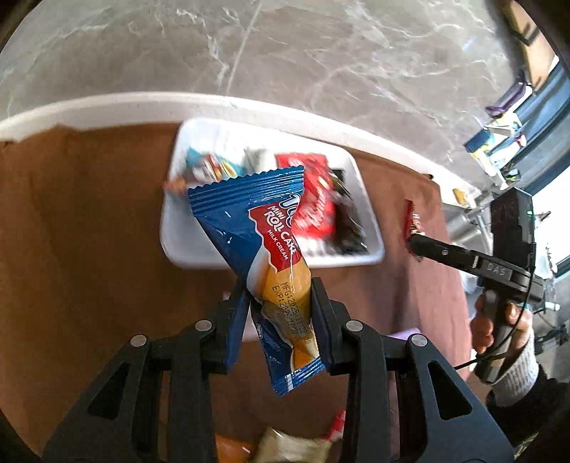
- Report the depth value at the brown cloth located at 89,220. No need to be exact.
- 17cm
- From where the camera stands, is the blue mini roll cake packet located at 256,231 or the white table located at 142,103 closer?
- the blue mini roll cake packet
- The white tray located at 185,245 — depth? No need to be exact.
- 20cm
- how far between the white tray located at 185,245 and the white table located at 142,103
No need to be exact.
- 19cm
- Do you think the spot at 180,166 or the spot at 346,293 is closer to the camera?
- the spot at 180,166
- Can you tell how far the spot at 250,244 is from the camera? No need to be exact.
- 10cm
